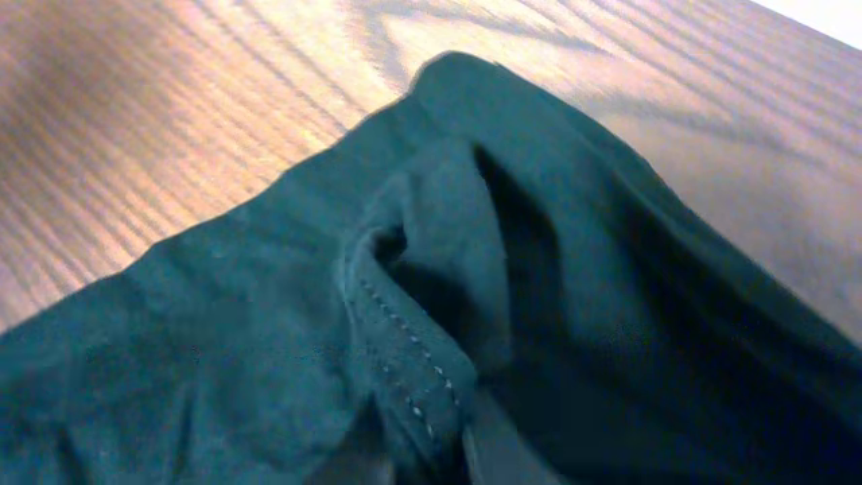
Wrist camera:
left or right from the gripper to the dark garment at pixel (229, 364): Left
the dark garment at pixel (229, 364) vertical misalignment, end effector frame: 2 centimeters down
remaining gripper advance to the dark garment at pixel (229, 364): 4 centimeters
